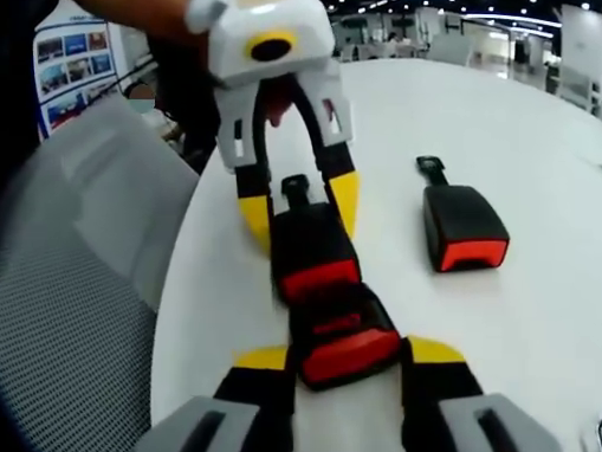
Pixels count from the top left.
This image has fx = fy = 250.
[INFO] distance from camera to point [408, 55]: 3643 millimeters.
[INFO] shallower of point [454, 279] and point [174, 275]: Point [454, 279].
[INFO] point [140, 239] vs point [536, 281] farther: Point [140, 239].
